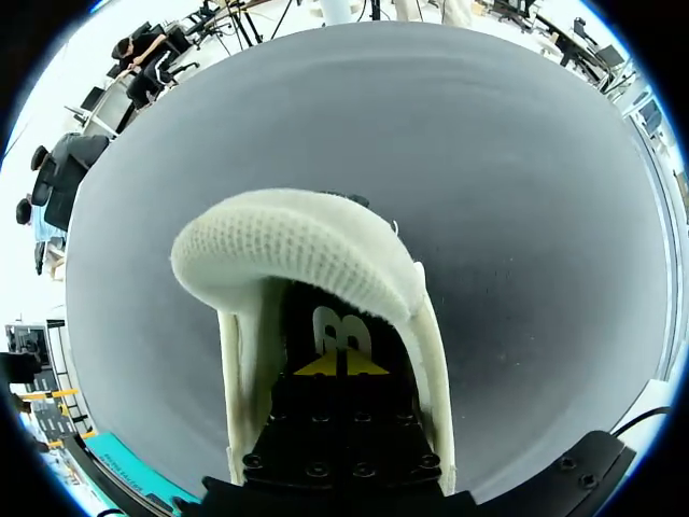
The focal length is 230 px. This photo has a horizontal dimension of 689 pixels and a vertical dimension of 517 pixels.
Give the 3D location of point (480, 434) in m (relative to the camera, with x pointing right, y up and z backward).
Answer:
(0.108, -0.133, -0.115)

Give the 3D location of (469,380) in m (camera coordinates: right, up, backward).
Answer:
(0.088, -0.080, -0.124)

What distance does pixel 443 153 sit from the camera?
0.479ft

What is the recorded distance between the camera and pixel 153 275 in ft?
0.565

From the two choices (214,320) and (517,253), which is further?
(214,320)

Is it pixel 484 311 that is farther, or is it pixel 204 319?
pixel 204 319

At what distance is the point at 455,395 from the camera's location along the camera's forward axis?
0.124 m

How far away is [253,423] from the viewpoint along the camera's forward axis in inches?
2.60

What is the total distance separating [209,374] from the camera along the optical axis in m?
0.151

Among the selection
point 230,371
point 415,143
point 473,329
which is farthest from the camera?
point 415,143

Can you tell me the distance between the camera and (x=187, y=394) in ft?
0.498

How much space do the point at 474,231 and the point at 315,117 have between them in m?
0.155

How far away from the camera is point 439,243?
0.456 ft

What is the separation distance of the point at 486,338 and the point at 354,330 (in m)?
0.096

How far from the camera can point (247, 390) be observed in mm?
68

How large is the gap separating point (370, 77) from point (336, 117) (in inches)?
2.71

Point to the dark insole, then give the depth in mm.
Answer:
(333, 329), 111 mm

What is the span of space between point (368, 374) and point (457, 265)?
0.094 meters
